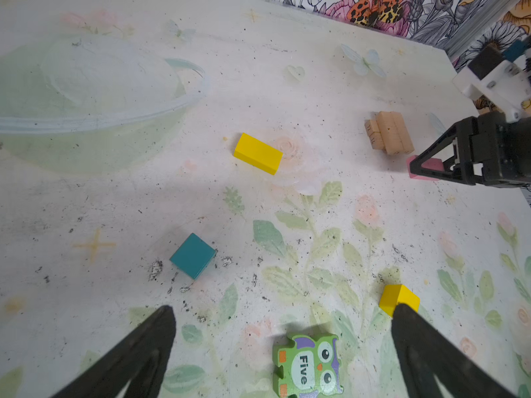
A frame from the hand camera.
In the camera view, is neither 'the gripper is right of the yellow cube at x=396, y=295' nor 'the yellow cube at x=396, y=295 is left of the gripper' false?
No.
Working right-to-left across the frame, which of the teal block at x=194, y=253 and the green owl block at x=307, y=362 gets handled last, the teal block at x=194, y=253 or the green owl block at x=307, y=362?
The teal block.
